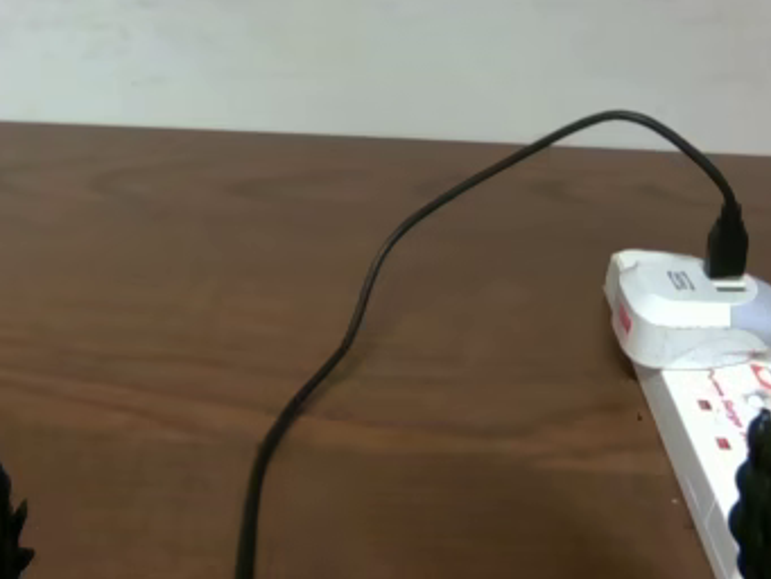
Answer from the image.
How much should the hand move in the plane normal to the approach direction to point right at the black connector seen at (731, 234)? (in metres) right by 0.166 / down by 0.061
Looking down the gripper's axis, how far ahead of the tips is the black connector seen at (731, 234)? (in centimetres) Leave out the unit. 23.1
